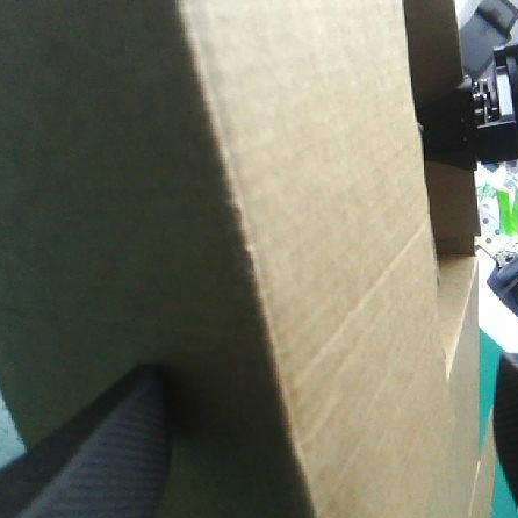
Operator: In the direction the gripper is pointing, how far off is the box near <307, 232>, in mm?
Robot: 12 mm.
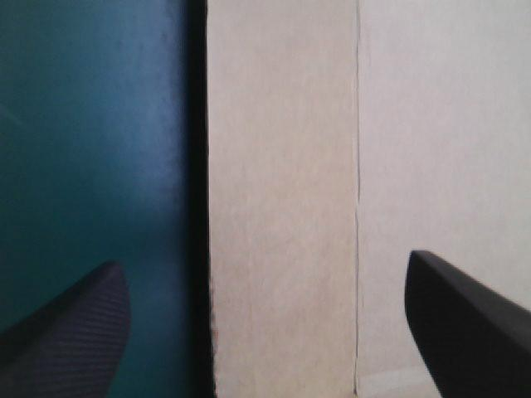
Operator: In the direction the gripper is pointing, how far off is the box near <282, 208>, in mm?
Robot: 104 mm.
